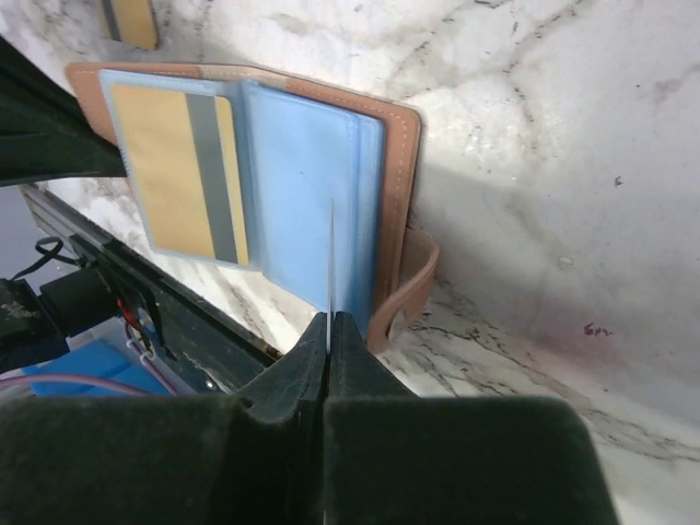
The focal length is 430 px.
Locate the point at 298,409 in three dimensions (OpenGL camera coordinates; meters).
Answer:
(-0.009, -0.023, -0.069)

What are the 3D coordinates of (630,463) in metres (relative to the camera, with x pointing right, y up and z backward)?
(0.087, -0.062, -0.134)

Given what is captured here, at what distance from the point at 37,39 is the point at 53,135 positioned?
200mm

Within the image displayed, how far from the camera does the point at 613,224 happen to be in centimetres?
10.7

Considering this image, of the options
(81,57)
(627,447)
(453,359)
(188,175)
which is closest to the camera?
(627,447)

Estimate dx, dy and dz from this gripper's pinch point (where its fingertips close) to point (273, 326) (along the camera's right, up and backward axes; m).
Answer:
(-0.042, -0.018, -0.112)

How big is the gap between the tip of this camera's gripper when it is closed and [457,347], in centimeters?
4.9

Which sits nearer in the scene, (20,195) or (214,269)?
(214,269)

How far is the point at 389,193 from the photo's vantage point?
0.147m

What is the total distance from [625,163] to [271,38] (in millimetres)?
126

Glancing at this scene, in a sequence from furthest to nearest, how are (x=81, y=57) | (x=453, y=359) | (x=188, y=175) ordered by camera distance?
(x=81, y=57), (x=188, y=175), (x=453, y=359)

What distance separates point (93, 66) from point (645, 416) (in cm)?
23.6

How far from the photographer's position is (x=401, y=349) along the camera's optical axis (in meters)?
0.187

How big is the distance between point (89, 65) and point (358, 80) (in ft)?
0.390

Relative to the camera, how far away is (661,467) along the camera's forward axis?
127mm

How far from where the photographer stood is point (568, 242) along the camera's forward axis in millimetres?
117

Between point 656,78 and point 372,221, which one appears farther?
point 372,221

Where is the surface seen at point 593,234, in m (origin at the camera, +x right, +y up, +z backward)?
(0.063, 0.008, -0.111)

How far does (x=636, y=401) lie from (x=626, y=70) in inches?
3.57

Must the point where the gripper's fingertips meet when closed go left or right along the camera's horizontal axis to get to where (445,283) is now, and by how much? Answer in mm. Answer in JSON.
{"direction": "right", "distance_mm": 39}

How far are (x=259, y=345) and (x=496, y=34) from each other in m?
0.264

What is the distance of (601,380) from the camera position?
0.128m

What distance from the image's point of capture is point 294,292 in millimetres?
199

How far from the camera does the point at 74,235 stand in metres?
0.516

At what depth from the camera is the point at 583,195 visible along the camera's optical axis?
0.109 meters

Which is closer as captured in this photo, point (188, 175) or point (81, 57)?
point (188, 175)

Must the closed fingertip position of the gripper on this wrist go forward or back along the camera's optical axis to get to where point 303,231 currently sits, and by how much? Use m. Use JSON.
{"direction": "forward", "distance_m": 0.024}
